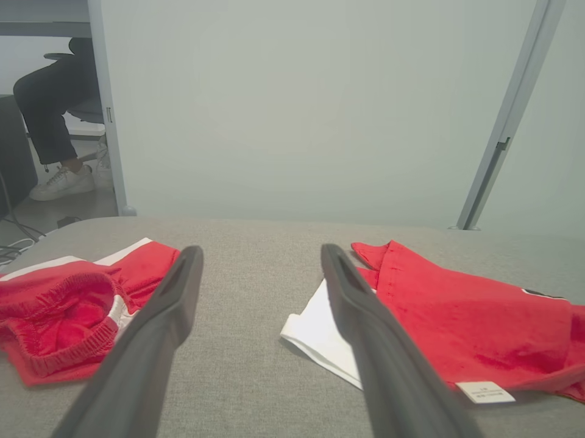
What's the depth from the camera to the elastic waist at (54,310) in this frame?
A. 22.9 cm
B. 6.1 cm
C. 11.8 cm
A
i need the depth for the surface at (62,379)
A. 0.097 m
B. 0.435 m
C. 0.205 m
C
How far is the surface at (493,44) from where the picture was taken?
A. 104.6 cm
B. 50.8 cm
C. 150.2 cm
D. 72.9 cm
D
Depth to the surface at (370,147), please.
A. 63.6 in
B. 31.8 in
B
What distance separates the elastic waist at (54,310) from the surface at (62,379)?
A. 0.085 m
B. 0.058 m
B
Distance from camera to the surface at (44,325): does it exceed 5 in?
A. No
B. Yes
B
